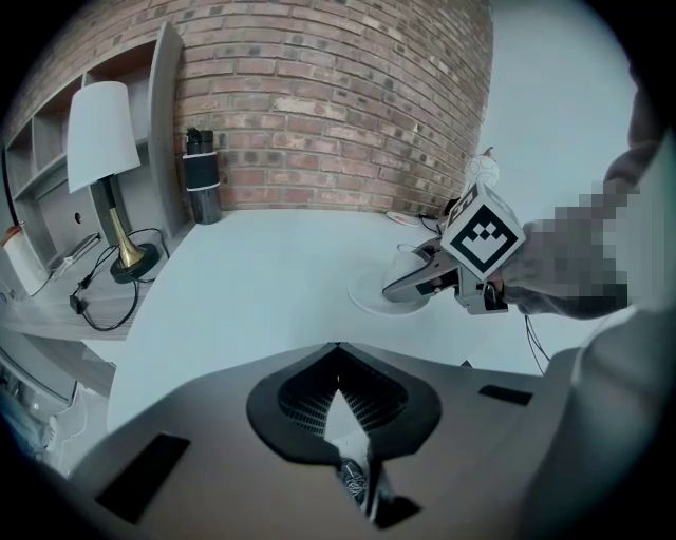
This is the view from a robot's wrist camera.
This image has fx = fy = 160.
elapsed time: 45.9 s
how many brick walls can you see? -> just one
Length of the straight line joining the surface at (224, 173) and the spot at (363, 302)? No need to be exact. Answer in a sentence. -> The distance separating the surface at (224, 173) and the spot at (363, 302) is roughly 0.55 m.
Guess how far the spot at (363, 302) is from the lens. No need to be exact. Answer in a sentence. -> Measured from the camera, the spot at (363, 302) is 0.24 m away.
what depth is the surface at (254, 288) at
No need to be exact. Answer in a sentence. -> The estimated depth of the surface at (254, 288) from the camera is 0.23 m.
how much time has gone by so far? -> 45.9 seconds have gone by.
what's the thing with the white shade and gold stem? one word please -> lamp
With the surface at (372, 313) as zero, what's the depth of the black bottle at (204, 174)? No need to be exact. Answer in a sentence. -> From the viewpoint, the black bottle at (204, 174) is farther than the surface at (372, 313) by approximately 0.06 m.
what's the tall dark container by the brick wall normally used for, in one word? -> drinking
